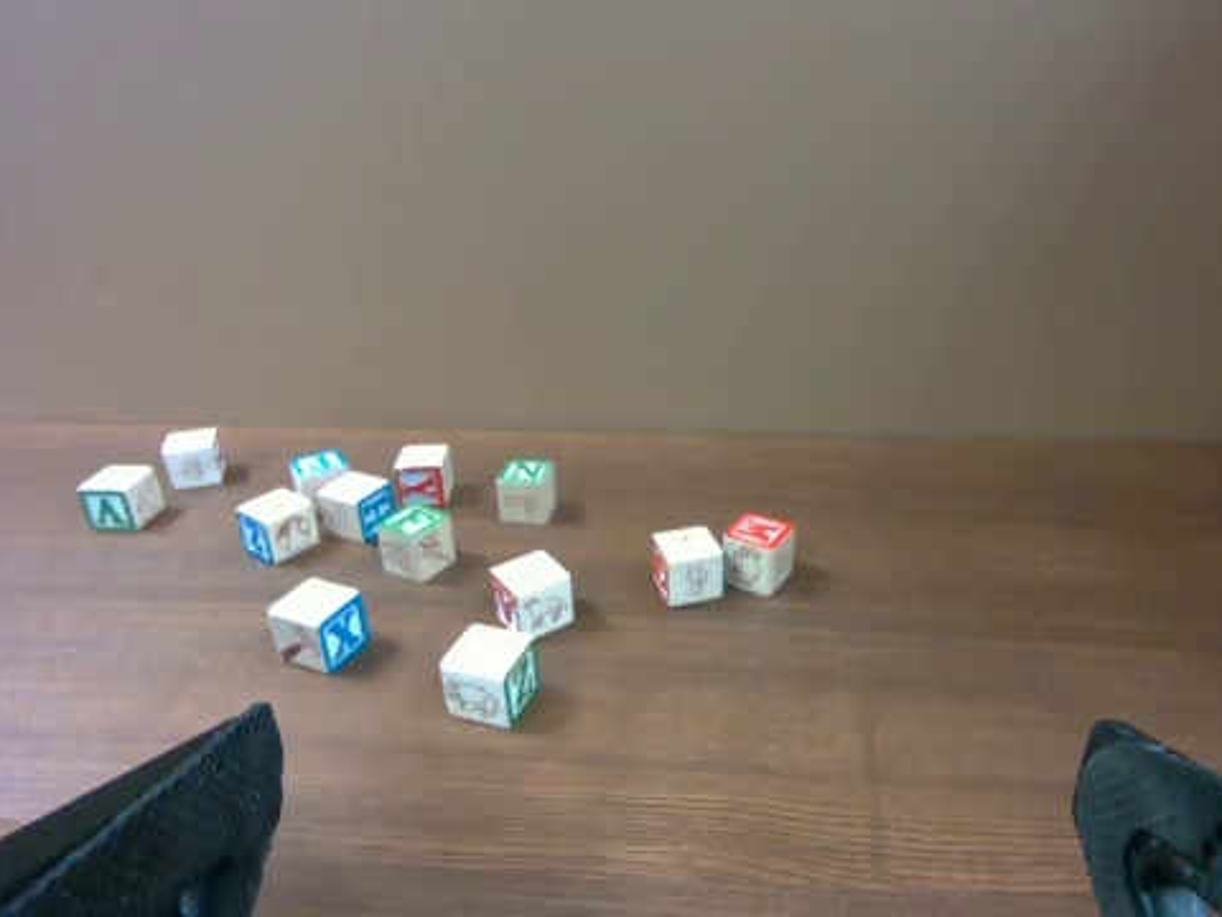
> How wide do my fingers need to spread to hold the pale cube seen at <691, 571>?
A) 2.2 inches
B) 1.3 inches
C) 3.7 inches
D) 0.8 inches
B
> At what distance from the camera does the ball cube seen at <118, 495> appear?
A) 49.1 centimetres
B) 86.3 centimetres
A
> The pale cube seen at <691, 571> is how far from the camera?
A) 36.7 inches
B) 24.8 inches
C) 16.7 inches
C
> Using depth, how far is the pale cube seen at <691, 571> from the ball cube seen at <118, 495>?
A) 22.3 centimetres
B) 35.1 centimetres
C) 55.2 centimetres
B
